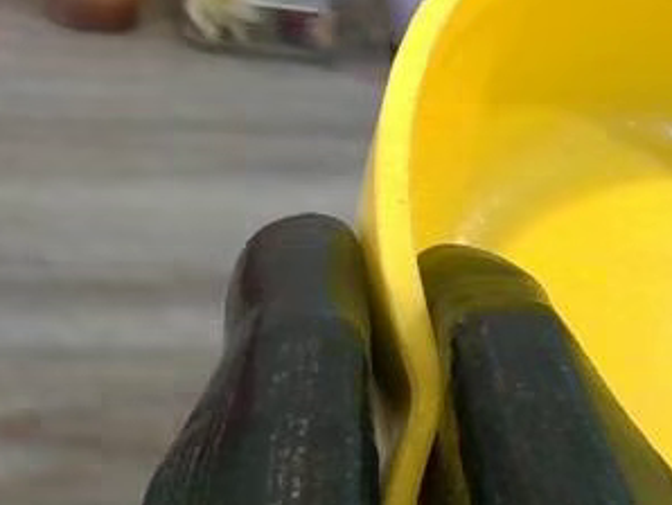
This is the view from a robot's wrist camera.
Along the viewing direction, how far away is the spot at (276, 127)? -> 43.7 cm
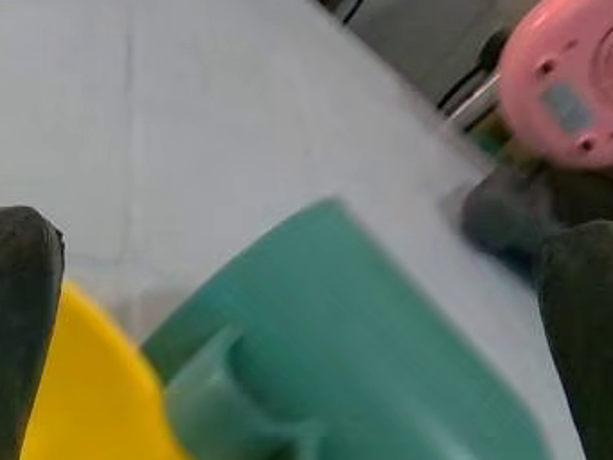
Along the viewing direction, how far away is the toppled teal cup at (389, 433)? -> 16.0 cm
